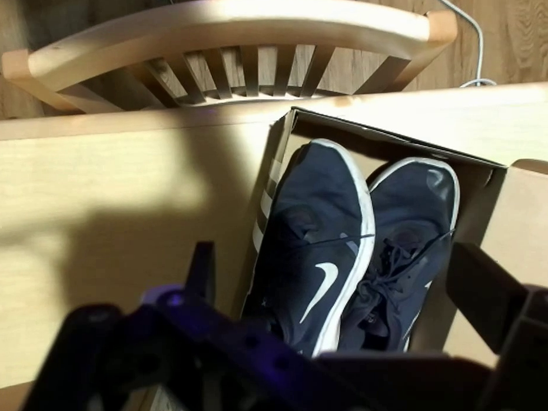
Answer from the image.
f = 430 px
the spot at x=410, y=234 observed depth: 50.2 cm
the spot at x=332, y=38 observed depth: 46.9 cm
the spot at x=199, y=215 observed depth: 55.8 cm
